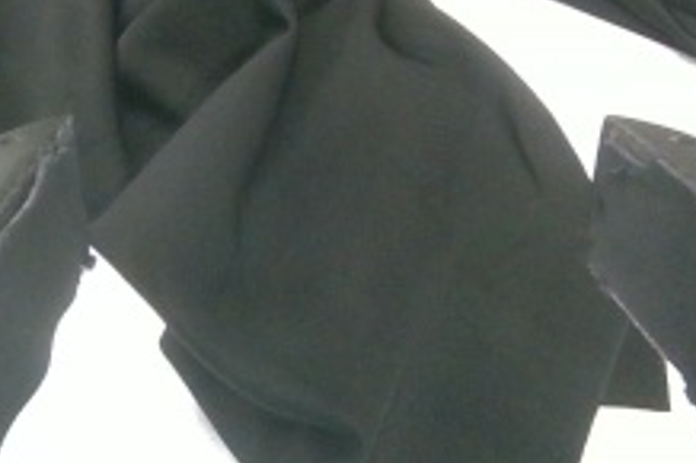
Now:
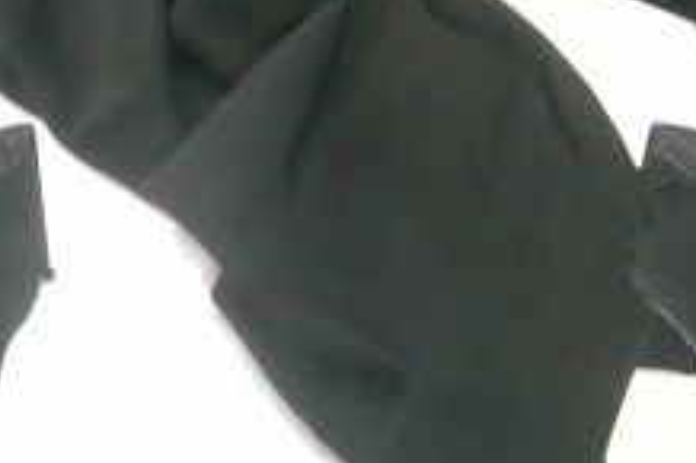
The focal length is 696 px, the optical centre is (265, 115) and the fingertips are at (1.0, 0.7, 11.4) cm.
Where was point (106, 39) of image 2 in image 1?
[50, 75]
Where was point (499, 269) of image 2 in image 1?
[457, 306]
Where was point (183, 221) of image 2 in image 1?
[128, 271]
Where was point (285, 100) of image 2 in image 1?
[236, 135]
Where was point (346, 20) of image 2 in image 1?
[297, 52]
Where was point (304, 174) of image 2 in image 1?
[255, 213]
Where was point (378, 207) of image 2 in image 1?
[334, 246]
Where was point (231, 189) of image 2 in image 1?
[179, 233]
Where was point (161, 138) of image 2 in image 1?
[106, 180]
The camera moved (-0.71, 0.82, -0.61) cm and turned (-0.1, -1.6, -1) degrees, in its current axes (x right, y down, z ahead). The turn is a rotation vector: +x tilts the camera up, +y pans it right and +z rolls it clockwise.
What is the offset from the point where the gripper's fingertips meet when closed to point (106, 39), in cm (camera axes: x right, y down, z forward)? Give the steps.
Same point in image 1: (50, 75)
Lens distortion: small
Without the rotation = (50, 75) rotated by (0.1, 1.6, 1) degrees = (72, 71)
Shift in x = 72 - 106 = -34 px
Pixels from centre = 72 - 265 = -193 px
Depth = (focal length · move right - pixels from centre · move ahead) / shift = (696 · (-0.71) - (-193) · (-0.61)) / (-34) = (-494.16 - 117.73) / (-34) = -611.89 / (-34) = 18.0 cm
Right of the camera = (x - centre x) · depth / focal length = (106 - 265) · 18.0 / 696 = -4.1 cm
Down from the camera = (y - centre y) · depth / focal length = (39 - 115) · 18.0 / 696 = -2.0 cm
From the fingertips = (right, down, depth) - fingertips = (-4.1, -2.0, 18.0) - (1.0, 0.7, 11.4) = (-5.1, -2.7, 6.6) cm
Would the fingertips close on that exact spot? no
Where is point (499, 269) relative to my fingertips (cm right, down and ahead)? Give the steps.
Same point in image 1: (457, 306)
Lens distortion: small
Without the rotation = (457, 306) rotated by (0.1, 1.6, 1) degrees = (475, 310)
Shift in y = 310 - 269 = 41 px
Pixels from centre = 310 - 115 = 195 px
Depth = (focal length · move down - pixels from centre · move ahead) / shift = (696 · 0.82 - 195 · (-0.61)) / 41 = (570.72 - (-118.95)) / 41 = 689.67 / 41 = 16.8 cm
Right of the camera = (x - centre x) · depth / focal length = (499 - 265) · 16.8 / 696 = 5.6 cm
Down from the camera = (y - centre y) · depth / focal length = (269 - 115) · 16.8 / 696 = 3.7 cm
From the fingertips = (right, down, depth) - fingertips = (5.6, 3.7, 16.8) - (1.0, 0.7, 11.4) = (4.6, 3.0, 5.4) cm
Would the fingertips close on that exact spot? no
